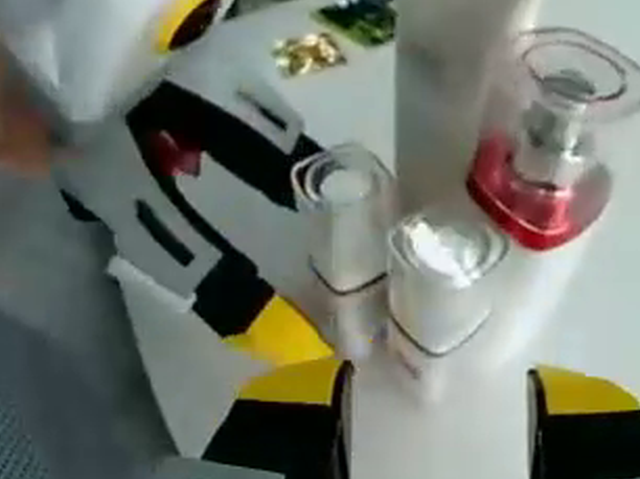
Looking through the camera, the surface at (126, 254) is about 14 cm away.
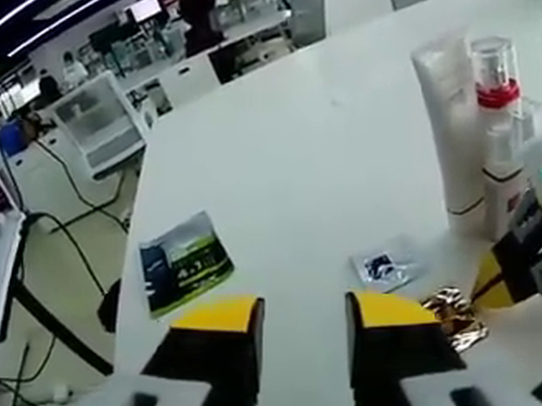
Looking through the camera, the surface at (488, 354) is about 21 cm away.
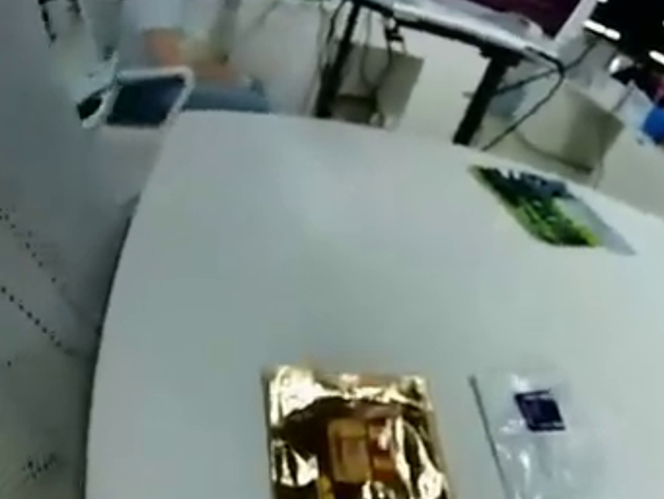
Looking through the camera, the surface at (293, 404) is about 14 cm away.
